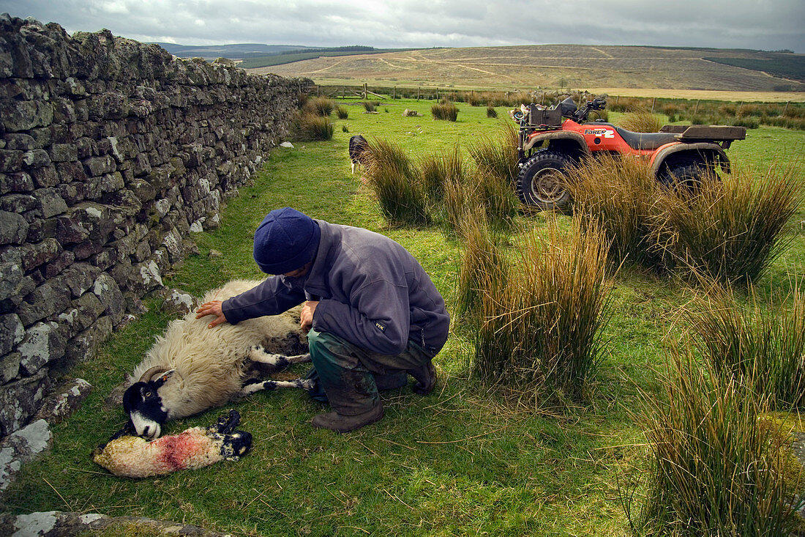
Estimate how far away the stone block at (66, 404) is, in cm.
267.7
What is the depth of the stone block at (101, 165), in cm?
351.8
